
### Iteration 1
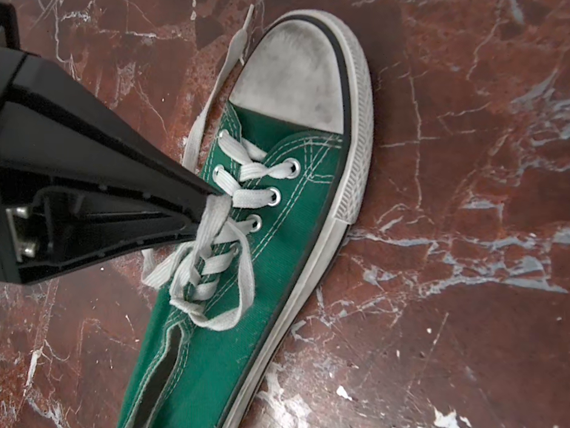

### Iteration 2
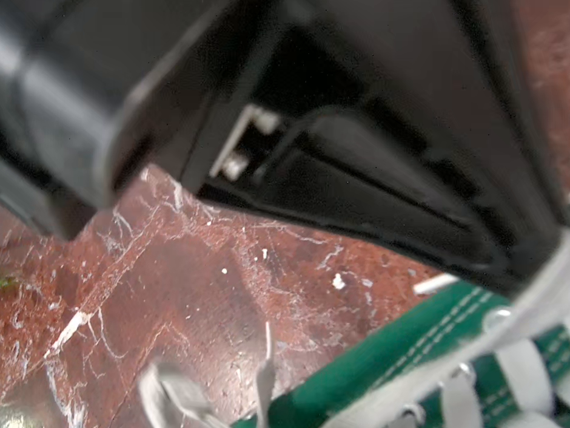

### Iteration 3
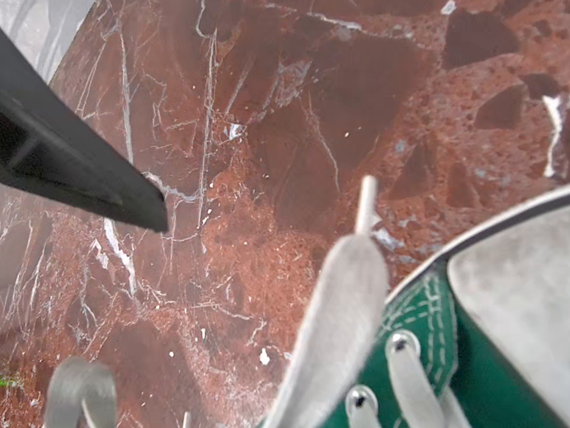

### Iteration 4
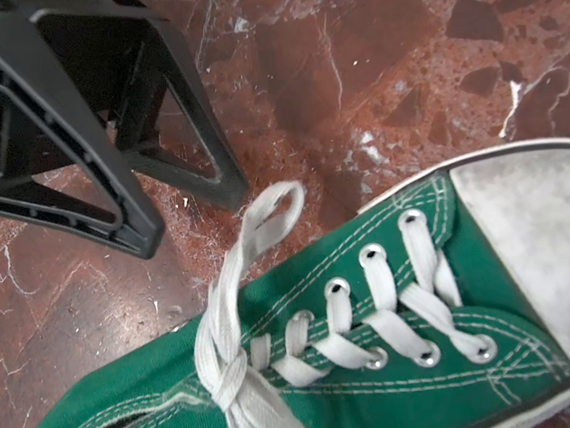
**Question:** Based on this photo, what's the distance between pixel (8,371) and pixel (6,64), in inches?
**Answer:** 7.4

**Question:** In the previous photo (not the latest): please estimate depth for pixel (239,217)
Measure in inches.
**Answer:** 8.6

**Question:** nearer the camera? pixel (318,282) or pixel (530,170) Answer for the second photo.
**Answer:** pixel (530,170)

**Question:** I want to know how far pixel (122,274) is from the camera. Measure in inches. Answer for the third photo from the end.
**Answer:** 10.1

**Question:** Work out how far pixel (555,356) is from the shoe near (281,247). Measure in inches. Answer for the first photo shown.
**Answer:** 4.8

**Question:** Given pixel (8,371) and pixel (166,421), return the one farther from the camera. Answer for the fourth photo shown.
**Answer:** pixel (8,371)

